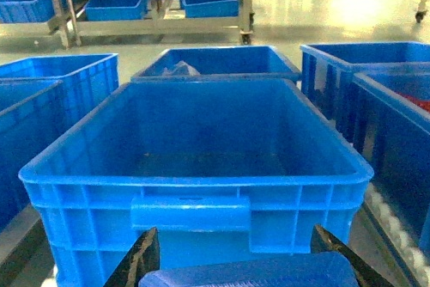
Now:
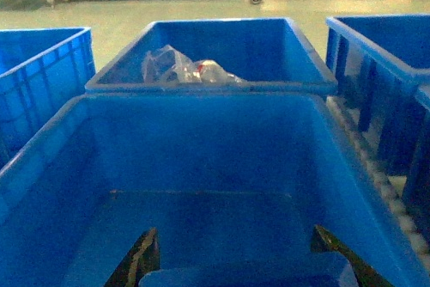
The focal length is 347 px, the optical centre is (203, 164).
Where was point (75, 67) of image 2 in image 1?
[107, 81]
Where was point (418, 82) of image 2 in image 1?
[354, 71]
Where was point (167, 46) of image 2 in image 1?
[181, 62]
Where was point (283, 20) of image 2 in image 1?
[268, 47]
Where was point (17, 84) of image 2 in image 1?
[74, 84]
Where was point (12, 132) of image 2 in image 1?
[69, 118]
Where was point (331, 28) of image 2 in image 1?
[304, 52]
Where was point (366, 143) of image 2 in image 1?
hidden
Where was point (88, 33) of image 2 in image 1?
[116, 57]
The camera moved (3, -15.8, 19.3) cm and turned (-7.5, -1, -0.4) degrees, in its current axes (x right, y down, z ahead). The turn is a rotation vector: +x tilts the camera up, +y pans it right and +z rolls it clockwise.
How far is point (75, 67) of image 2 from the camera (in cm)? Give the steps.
Same point in image 1: (107, 81)
Lens distortion: small
Corrected for the turn = (107, 81) rotated by (7.5, 1, 0.4) degrees = (110, 31)
Parallax in y = 31 - 67 = -36 px
Pixels from centre = 31 - 164 = -133 px
Depth = (focal length * move down - pixels from centre * move ahead) / parallax = (347 * (-15.8) - (-133) * 19.3) / (-36) = (-5482.6 - (-2566.9)) / (-36) = -2915.7 / (-36) = 81.0 cm
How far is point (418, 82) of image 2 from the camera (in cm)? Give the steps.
Same point in image 1: (354, 71)
Lens distortion: small
Corrected for the turn = (354, 71) rotated by (7.5, 1, 0.4) degrees = (369, 20)
Parallax in y = 20 - 82 = -62 px
Pixels from centre = 20 - 164 = -144 px
Depth = (focal length * move down - pixels from centre * move ahead) / parallax = (347 * (-15.8) - (-144) * 19.3) / (-62) = (-5482.6 - (-2779.2)) / (-62) = -2703.4 / (-62) = 43.6 cm
